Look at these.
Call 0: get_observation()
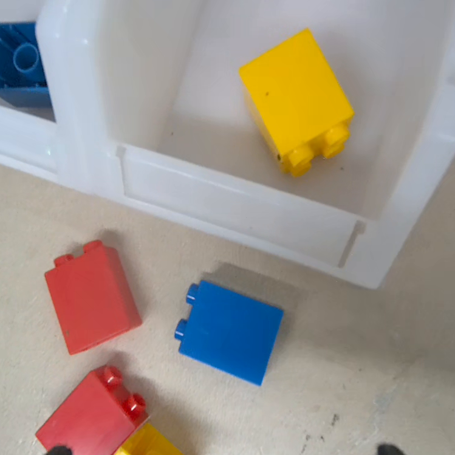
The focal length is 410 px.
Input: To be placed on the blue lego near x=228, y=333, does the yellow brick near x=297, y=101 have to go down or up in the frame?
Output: down
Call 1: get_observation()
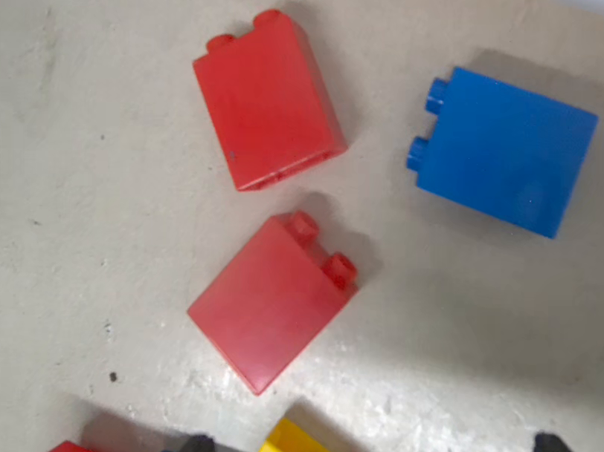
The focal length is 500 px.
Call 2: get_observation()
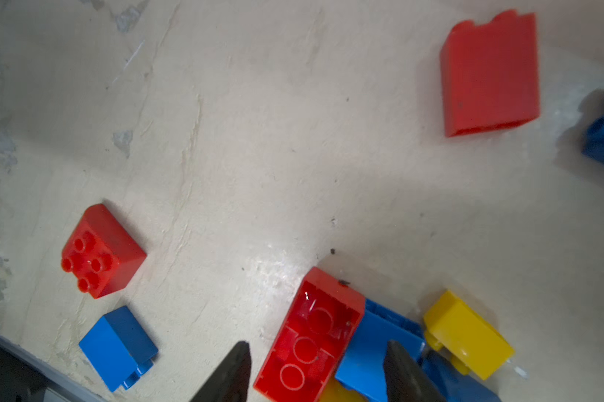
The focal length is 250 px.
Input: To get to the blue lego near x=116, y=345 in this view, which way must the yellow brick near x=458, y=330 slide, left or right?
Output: left
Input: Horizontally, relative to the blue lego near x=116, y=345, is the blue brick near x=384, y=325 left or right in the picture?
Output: right
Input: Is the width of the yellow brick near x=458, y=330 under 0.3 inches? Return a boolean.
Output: false
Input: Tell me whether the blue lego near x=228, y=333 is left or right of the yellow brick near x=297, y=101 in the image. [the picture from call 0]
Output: left
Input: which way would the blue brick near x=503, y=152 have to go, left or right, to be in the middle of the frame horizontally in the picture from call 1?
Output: left
